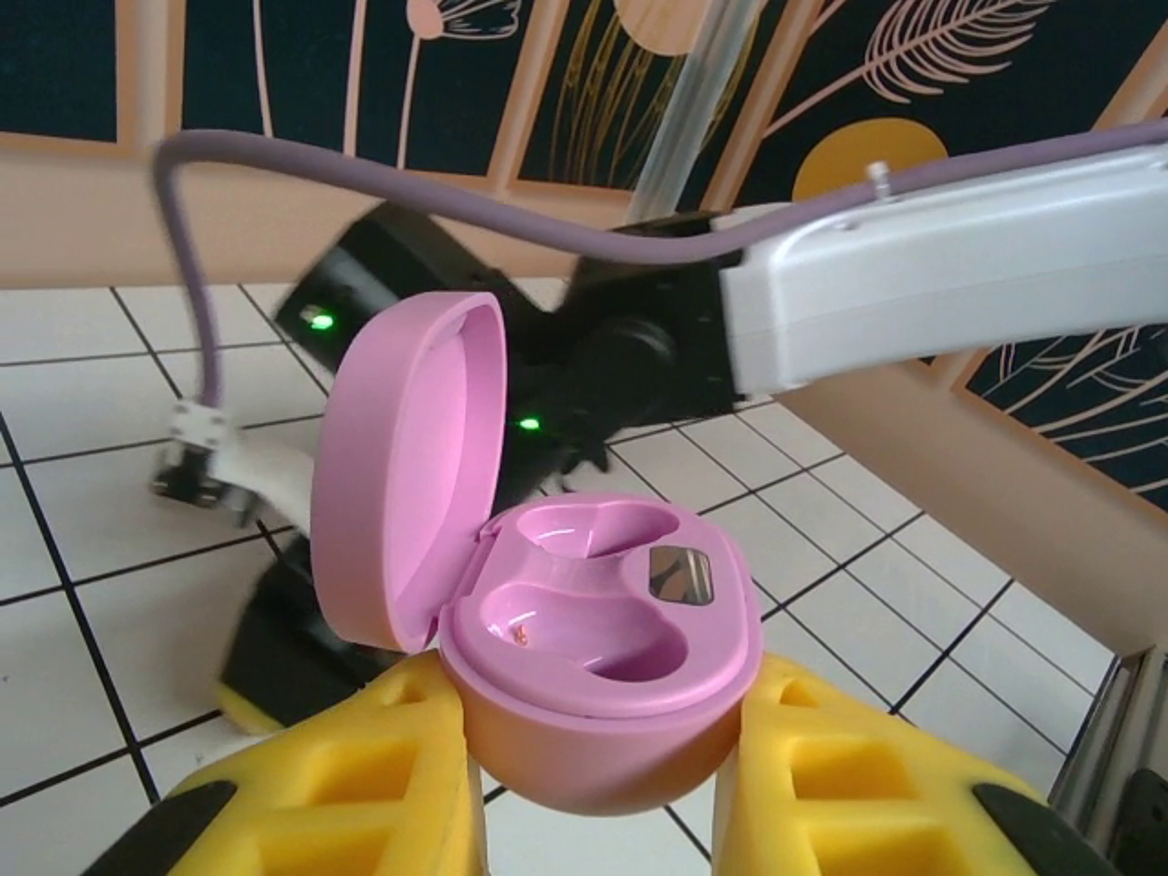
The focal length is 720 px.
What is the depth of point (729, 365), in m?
0.25
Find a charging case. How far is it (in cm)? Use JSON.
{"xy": [594, 621], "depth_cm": 9.0}
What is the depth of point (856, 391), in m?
0.83
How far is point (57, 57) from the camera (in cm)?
47.5
